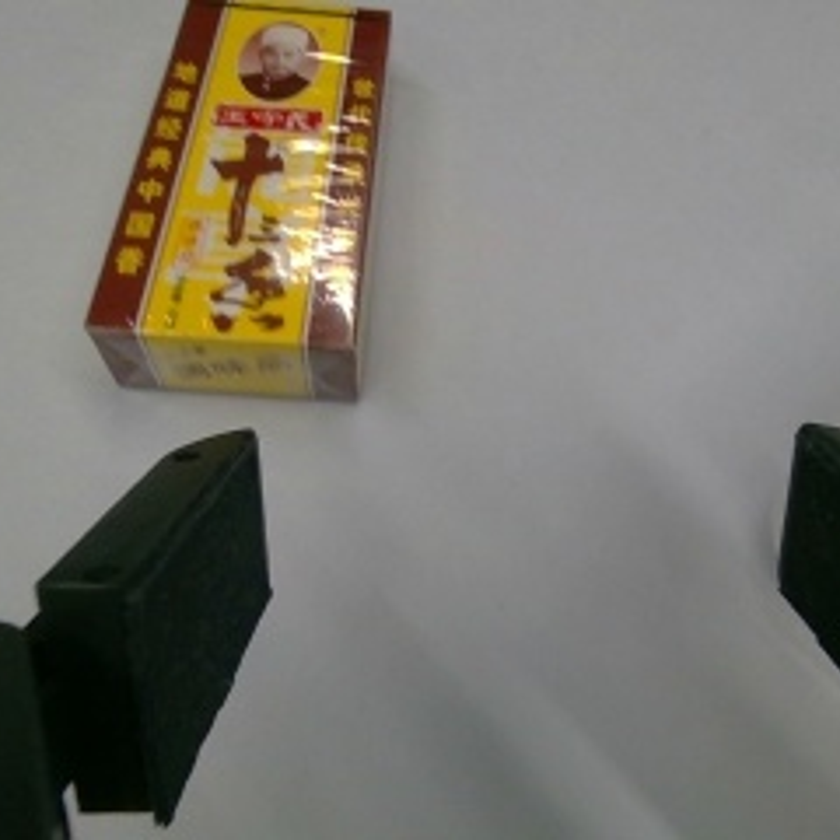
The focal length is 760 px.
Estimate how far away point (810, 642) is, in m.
0.169
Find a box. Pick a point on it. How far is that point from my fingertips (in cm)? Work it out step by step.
Where the fingertips would meet: at (520, 463), depth ~ 11.2 cm
Box: at (229, 306), depth ~ 17.0 cm
Ahead = object depth - fingertip depth = 17.0 - 11.2 = 5.8 cm
Right of the fingertips ~ -6.0 cm
Down from the fingertips ~ -3.2 cm
Distance = sqrt(ahead**2 + right**2 + down**2) = sqrt(5.8**2 + (-6.0)**2 + (-3.2)**2) = 8.9 cm
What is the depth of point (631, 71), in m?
0.255
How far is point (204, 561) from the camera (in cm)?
7.6
